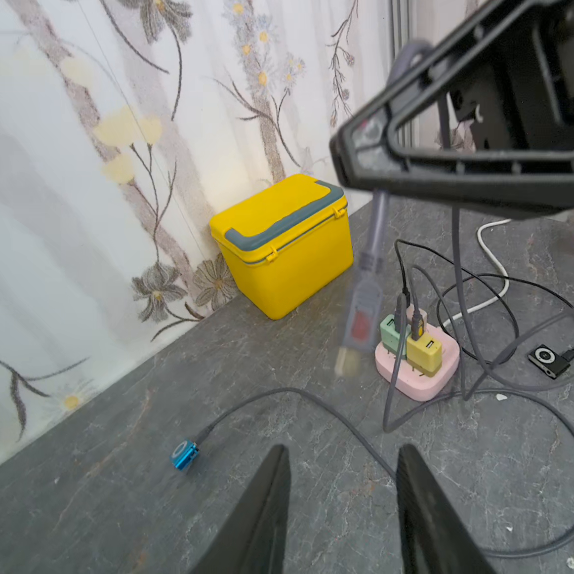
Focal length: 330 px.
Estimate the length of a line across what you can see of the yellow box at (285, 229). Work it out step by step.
Real size ≈ 20.3 cm
Edges: (264, 189), (317, 291)
Size in the image = √((317 - 264)² + (291 - 189)²) = 115 px
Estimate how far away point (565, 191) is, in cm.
9.8
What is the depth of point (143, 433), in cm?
46.3
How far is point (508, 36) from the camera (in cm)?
10.1
